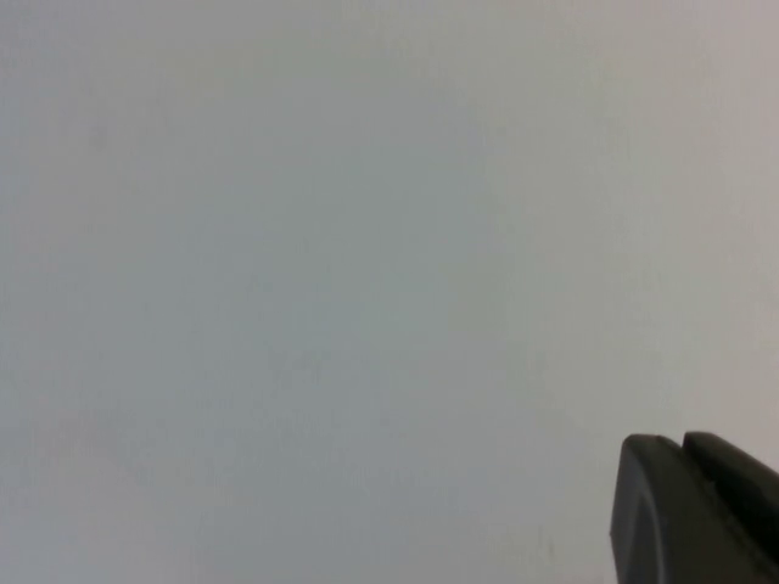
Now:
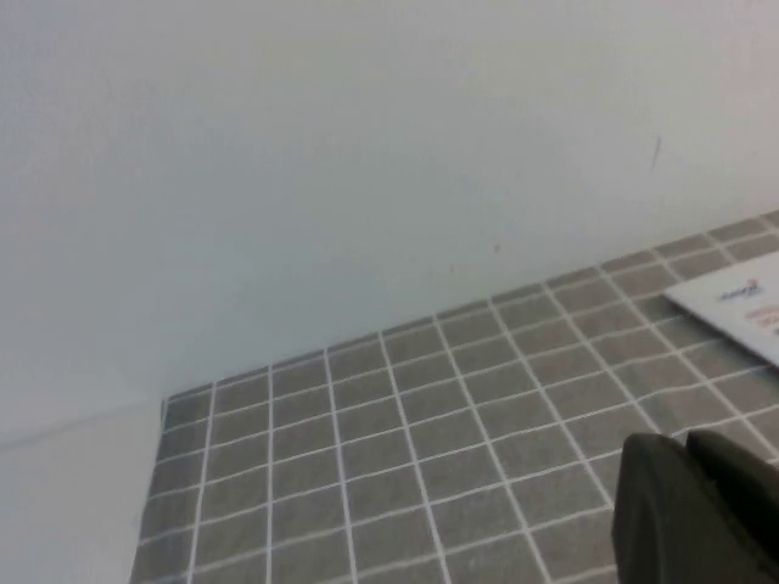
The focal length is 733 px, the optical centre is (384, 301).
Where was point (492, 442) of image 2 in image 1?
out of view
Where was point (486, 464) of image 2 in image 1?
out of view
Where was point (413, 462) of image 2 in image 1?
out of view
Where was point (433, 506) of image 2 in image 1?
out of view
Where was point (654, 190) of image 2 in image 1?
hidden
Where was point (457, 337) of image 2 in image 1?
out of view
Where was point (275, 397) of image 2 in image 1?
out of view
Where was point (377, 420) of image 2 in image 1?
out of view
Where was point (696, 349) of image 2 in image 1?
out of view
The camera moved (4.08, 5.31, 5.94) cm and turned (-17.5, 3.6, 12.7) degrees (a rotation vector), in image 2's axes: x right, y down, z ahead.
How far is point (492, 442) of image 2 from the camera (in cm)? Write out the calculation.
Same point in image 1: out of view, so can't triangulate
Depth ≈ 49.7 cm
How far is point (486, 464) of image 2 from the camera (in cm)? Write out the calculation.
Same point in image 1: out of view, so can't triangulate
Depth ≈ 48.2 cm
